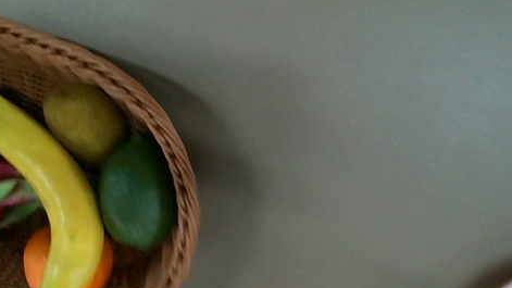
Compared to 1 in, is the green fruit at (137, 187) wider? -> Yes.
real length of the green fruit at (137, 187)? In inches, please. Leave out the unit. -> 3.3
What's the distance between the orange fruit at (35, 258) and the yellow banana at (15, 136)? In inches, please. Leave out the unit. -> 3.9
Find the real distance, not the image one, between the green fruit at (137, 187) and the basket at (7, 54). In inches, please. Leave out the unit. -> 6.8
